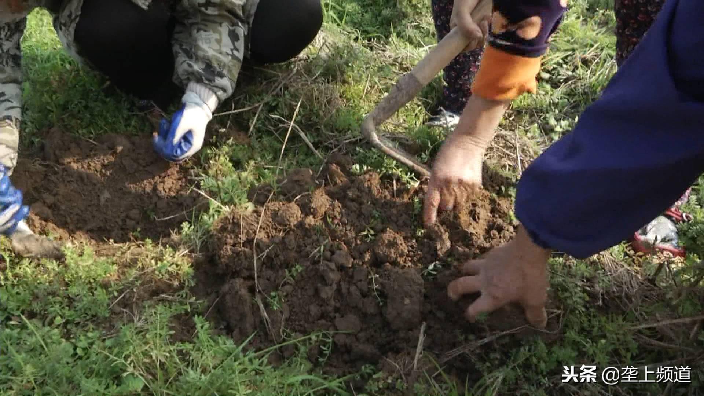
Input: Can you tell how far the sneaker at [663, 231] is from the camera?
Options: 6.12 meters | 1.43 meters | 2.96 meters
Output: 1.43 meters
Input: In this photo, does the blue work glove at [186, 126] lie less than 0.6 meters from the point the shot was taken from?
Options: No | Yes
Output: No
Input: Which is at a greater distance from the camera, the spot at pixel [1, 205] or the spot at pixel [147, 88]?
Options: the spot at pixel [147, 88] | the spot at pixel [1, 205]
Output: the spot at pixel [147, 88]
Input: What's the camera depth reading for the orange sleeve at [505, 75]?
Options: 1.30 meters | 4.54 meters | 2.99 meters | 1.97 meters
Output: 1.30 meters
